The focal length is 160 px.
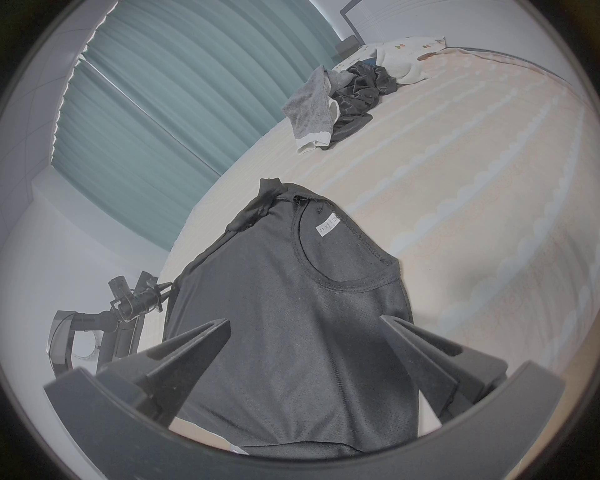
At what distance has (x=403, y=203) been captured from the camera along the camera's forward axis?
149mm

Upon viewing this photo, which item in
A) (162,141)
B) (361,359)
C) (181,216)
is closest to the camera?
(361,359)

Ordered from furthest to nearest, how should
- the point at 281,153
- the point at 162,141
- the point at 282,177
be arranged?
1. the point at 162,141
2. the point at 281,153
3. the point at 282,177

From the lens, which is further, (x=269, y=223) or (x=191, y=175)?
(x=191, y=175)

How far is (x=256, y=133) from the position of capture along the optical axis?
1.32 metres

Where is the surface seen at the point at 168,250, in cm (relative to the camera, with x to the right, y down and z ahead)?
(-210.4, 16.7, 217.6)

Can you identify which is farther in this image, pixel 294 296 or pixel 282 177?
pixel 282 177

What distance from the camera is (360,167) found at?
21.9cm

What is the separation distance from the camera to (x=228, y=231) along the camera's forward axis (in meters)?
0.37

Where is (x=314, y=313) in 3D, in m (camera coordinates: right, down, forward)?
(0.014, 0.070, 0.147)

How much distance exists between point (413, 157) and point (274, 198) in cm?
22.8

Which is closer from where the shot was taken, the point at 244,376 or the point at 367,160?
the point at 244,376

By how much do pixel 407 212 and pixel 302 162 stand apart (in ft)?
0.90

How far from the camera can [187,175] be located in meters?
1.46

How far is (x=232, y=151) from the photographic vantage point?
139.7 centimetres

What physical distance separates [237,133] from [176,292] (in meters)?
1.45

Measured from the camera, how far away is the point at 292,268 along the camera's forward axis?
0.645ft

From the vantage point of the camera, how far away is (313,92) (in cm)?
30.3

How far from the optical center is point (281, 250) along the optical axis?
227 mm

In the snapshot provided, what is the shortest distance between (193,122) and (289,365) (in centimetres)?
181.6

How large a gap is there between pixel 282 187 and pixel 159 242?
2.77 meters

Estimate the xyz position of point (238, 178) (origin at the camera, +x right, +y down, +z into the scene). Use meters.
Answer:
(-0.276, -0.280, 0.686)

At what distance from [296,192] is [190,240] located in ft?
2.23
